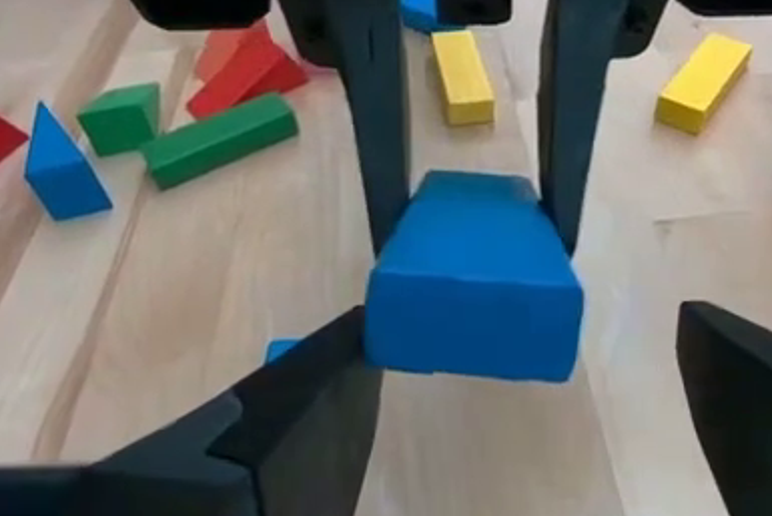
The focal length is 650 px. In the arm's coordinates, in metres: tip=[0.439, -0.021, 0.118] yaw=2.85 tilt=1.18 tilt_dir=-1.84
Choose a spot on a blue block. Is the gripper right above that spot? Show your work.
Blue block: pixel (472, 284)
Spot straight below the gripper: (532, 325)
Error right in the picture ~ -0.009 m
Error up in the picture ~ -0.010 m (measured in the arm's xy plane; from this camera angle, the point appears above the landing spot)
Picture right, in the arm's axes = (cos(yaw), sin(yaw)) = (cos(2.85), sin(2.85)) = (-0.958, 0.287)
Picture up, in the arm's axes = (-sin(yaw), cos(yaw)) = (-0.287, -0.958)
Move = error right * picture right + error up * picture up = -0.009 * (-0.958, 0.287) + (-0.010) * (-0.287, -0.958) = (0.011, 0.007) m
Goal = tip + move = (0.439, -0.021) + (0.011, 0.007) = (0.450, -0.014) m
Length of the move = sqrt(0.011**2 + 0.007**2) = 0.013 m
Lined up (within 0.02 m)? 0.013 < 0.02, so yes
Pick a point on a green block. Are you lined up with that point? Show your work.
Green block: pixel (221, 139)
Spot straight below the gripper: (532, 325)
Error right in the picture ~ -0.139 m
Error up in the picture ~ 0.190 m
Picture right, in the arm's axes = (cos(yaw), sin(yaw)) = (cos(2.85), sin(2.85)) = (-0.958, 0.287)
Picture up, in the arm's axes = (-sin(yaw), cos(yaw)) = (-0.287, -0.958)
Move = error right * picture right + error up * picture up = -0.139 * (-0.958, 0.287) + 0.190 * (-0.287, -0.958) = (0.079, -0.222) m
Goal = tip + move = (0.439, -0.021) + (0.079, -0.222) = (0.518, -0.243) m
Length of the move = sqrt(0.079**2 + (-0.222)**2) = 0.236 m
Lined up (within 0.02 m)? 0.236 >= 0.02, so no
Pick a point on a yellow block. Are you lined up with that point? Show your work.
Yellow block: pixel (694, 91)
Spot straight below the gripper: (532, 325)
Error right in the picture ~ 0.099 m
Error up in the picture ~ 0.222 m
Picture right, in the arm's axes = (cos(yaw), sin(yaw)) = (cos(2.85), sin(2.85)) = (-0.958, 0.287)
Picture up, in the arm's axes = (-sin(yaw), cos(yaw)) = (-0.287, -0.958)
Move = error right * picture right + error up * picture up = 0.099 * (-0.958, 0.287) + 0.222 * (-0.287, -0.958) = (-0.159, -0.184) m
Goal = tip + move = (0.439, -0.021) + (-0.159, -0.184) = (0.280, -0.205) m
Length of the move = sqrt((-0.159)**2 + (-0.184)**2) = 0.243 m
Lined up (within 0.02 m)? 0.243 >= 0.02, so no
